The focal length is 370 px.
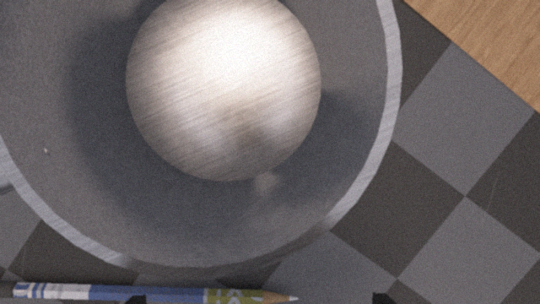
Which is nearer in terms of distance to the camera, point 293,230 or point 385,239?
point 293,230

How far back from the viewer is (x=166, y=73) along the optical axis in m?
0.15

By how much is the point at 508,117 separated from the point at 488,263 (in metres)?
0.07

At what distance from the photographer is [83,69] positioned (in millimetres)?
114

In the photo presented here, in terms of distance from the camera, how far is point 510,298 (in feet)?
0.58

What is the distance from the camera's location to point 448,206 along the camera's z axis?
0.555ft

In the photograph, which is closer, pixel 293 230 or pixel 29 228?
pixel 293 230

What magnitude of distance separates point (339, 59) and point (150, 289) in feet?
0.42

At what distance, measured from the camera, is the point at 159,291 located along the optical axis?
0.17m

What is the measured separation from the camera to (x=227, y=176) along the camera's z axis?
0.521ft

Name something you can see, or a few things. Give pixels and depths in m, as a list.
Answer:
- mug (195, 123): 0.155 m
- pencil (151, 292): 0.164 m

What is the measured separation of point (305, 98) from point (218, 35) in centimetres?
4.4

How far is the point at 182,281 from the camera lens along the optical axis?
0.17 metres

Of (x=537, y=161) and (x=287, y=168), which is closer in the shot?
(x=287, y=168)

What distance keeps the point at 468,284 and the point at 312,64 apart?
129 mm

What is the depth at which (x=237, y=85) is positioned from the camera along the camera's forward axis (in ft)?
0.50

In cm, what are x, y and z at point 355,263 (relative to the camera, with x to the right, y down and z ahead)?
(4.0, 5.3, 17.2)

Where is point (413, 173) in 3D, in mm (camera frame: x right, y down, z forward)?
(65, 10, 166)
